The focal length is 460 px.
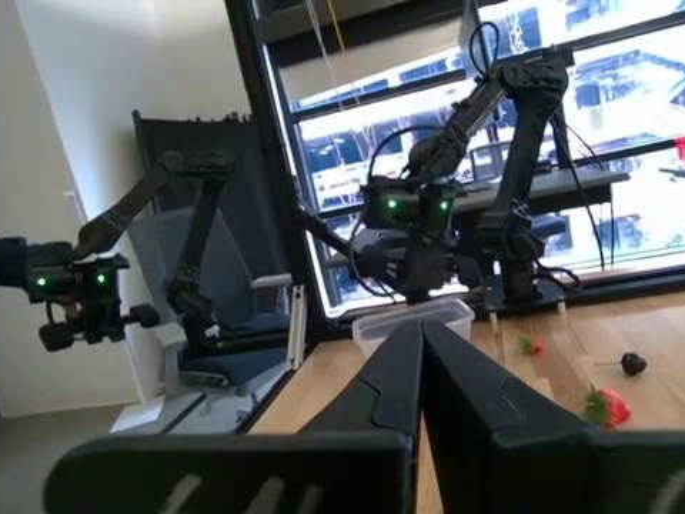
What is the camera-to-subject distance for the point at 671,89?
2730 millimetres

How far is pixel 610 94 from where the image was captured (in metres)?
2.837

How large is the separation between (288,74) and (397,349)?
3.406 metres

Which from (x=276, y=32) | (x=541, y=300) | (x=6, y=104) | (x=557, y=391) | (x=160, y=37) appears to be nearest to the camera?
(x=557, y=391)

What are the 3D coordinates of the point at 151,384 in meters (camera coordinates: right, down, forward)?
(-0.952, 0.642, 2.385)

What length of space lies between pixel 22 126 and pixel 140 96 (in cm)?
61.5

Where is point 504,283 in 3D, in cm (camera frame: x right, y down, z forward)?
(26.9, 4.4, 74.9)

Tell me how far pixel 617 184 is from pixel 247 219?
5.957 feet

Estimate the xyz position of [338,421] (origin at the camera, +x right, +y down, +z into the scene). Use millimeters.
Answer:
(0, 22, 61)

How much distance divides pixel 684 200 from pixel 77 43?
11.469 ft

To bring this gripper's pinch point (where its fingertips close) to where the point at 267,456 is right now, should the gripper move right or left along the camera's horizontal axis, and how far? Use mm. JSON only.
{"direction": "left", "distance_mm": 24}

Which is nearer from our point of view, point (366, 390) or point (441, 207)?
point (366, 390)

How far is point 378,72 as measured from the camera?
10.010 feet

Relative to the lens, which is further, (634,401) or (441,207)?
(441,207)

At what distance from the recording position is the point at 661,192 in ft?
9.203

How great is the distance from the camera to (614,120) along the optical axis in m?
2.856

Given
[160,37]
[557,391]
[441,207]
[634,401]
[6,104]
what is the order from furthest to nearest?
1. [160,37]
2. [6,104]
3. [441,207]
4. [557,391]
5. [634,401]

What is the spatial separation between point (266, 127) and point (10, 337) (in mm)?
2326

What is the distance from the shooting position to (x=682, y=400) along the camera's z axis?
0.420 meters

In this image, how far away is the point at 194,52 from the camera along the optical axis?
2.723 metres

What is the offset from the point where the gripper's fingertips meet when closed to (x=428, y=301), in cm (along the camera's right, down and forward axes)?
(11.4, 4.9, 58.9)

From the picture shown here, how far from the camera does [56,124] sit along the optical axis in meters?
2.086

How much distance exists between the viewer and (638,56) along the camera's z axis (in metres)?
2.745

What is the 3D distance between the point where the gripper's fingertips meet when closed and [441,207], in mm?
549

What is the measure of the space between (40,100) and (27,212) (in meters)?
0.507

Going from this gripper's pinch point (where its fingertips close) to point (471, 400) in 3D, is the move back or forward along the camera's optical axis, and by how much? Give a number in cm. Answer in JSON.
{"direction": "back", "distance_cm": 4.3}

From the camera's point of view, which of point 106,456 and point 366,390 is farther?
point 366,390
